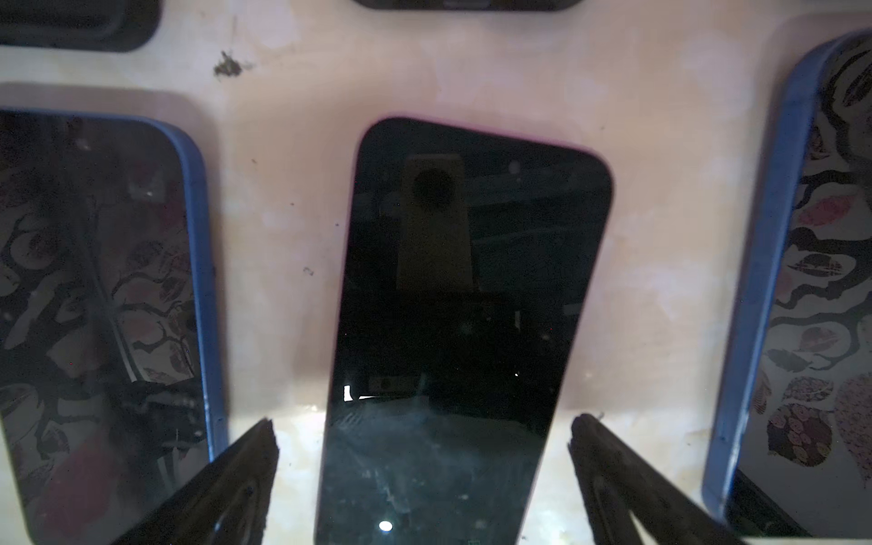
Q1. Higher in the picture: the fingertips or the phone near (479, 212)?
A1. The phone near (479, 212)

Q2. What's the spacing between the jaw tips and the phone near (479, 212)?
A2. About 0.065 m

